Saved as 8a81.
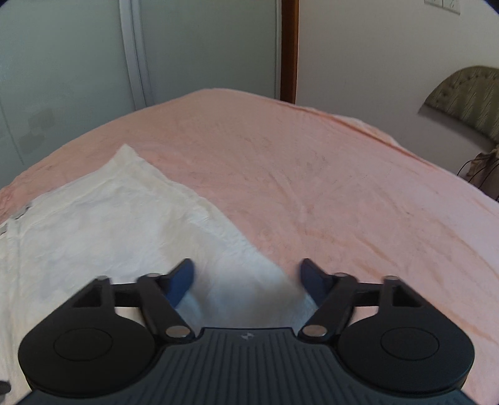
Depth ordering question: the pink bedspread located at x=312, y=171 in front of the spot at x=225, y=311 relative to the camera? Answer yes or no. No.
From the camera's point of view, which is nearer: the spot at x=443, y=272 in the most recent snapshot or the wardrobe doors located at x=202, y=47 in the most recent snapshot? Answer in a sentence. Looking at the spot at x=443, y=272 in the most recent snapshot and the wardrobe doors located at x=202, y=47 in the most recent snapshot, what sits nearer the lens is the spot at x=443, y=272 in the most recent snapshot.
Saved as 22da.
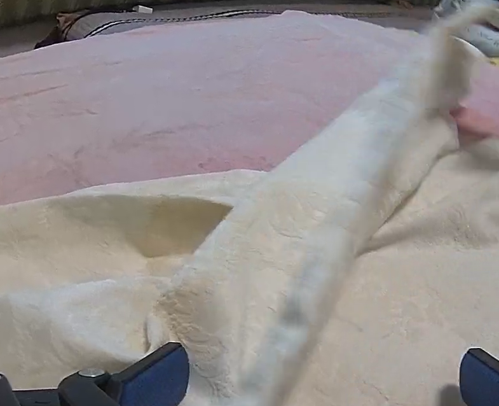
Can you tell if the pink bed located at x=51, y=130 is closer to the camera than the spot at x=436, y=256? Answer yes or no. No.
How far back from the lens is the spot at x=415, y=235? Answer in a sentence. Looking through the camera, the spot at x=415, y=235 is about 20.1 cm away.
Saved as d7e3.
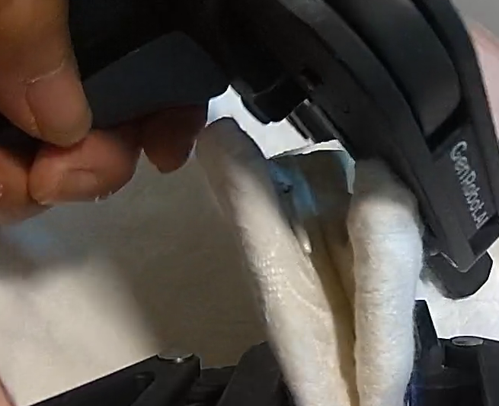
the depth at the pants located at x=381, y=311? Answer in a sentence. The pants located at x=381, y=311 sit 8.8 cm from the camera.
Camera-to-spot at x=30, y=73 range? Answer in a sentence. The spot at x=30, y=73 lies at roughly 10.8 cm from the camera.
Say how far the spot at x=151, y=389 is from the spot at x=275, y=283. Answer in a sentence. From the spot at x=151, y=389 to the spot at x=275, y=283 it is 2.7 cm.
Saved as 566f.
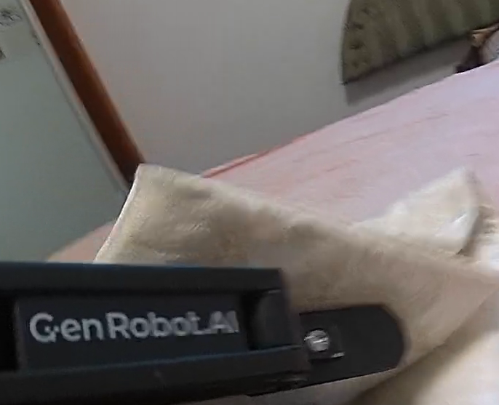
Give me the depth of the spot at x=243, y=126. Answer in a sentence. The spot at x=243, y=126 appears at a camera distance of 163.9 cm.
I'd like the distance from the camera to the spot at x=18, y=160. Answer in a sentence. In camera coordinates, the spot at x=18, y=160 has a depth of 143.4 cm.
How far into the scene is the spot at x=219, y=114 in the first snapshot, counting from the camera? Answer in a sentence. The estimated depth of the spot at x=219, y=114 in the first snapshot from the camera is 40.4 cm.
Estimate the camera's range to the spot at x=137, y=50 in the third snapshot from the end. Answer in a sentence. In camera coordinates, the spot at x=137, y=50 in the third snapshot from the end has a depth of 54.3 cm.
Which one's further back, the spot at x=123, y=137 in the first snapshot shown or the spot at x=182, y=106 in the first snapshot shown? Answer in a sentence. In terms of distance to the camera, between the spot at x=123, y=137 in the first snapshot shown and the spot at x=182, y=106 in the first snapshot shown the larger belongs to the spot at x=182, y=106 in the first snapshot shown.
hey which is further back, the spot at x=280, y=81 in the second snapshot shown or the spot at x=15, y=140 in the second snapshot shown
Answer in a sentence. Between the spot at x=280, y=81 in the second snapshot shown and the spot at x=15, y=140 in the second snapshot shown, the greater distance from the camera belongs to the spot at x=280, y=81 in the second snapshot shown.
